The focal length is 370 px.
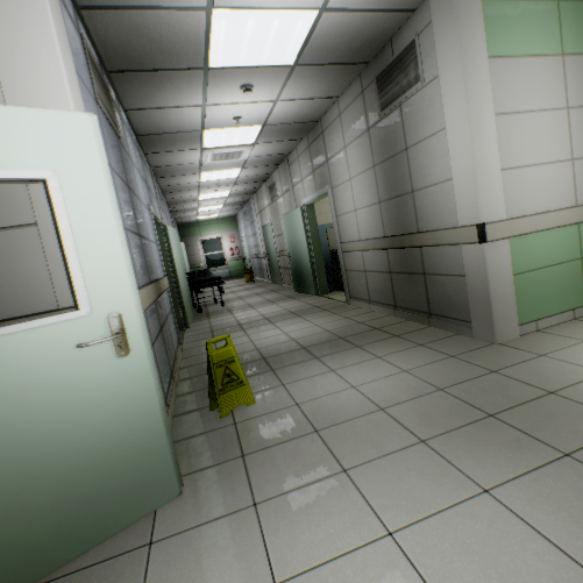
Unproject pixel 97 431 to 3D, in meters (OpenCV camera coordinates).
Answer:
(-0.92, 0.66, 1.85)

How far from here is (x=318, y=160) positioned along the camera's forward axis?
6.87m

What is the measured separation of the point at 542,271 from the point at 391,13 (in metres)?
2.93

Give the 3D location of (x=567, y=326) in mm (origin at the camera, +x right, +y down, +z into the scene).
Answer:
(2726, 341, 3511)

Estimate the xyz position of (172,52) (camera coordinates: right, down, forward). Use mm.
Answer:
(-1143, -2328, 3666)

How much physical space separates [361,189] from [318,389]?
132 inches

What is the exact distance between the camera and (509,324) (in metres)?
3.45

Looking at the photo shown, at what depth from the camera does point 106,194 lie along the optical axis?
189 cm

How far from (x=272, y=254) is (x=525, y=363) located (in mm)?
10258

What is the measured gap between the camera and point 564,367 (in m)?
2.69

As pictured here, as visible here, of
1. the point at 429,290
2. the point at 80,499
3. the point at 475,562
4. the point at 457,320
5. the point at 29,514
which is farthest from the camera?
the point at 429,290

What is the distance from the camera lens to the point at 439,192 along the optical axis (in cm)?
378

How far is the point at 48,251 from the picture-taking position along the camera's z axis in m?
2.05

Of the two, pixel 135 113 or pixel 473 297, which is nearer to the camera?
pixel 473 297

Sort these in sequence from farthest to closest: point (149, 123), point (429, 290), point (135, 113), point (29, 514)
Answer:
point (149, 123) → point (135, 113) → point (429, 290) → point (29, 514)

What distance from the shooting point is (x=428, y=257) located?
13.8 feet

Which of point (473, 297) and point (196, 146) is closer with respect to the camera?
point (473, 297)

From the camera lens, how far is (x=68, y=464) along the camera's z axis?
70.0 inches

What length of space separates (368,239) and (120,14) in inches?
149

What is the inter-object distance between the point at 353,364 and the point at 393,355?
1.40 ft

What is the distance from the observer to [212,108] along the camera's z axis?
5.18 meters

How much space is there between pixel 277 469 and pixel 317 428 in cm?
46

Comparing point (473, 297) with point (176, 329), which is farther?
point (176, 329)
